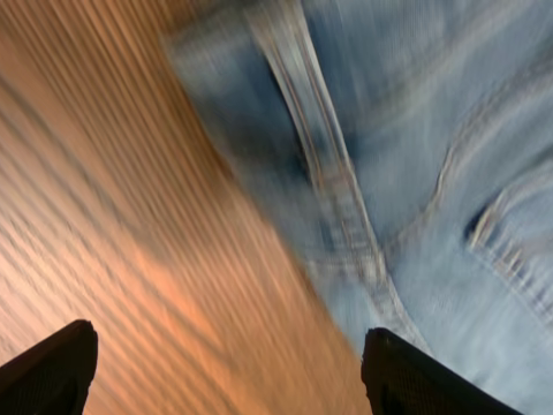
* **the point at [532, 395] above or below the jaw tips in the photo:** Below.
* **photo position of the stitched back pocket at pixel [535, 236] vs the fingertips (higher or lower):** Higher.
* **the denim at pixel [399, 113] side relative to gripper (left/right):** Right.
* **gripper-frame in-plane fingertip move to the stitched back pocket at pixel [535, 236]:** Right: 15.8 cm; down: 2.6 cm.
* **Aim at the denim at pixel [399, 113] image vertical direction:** Up.
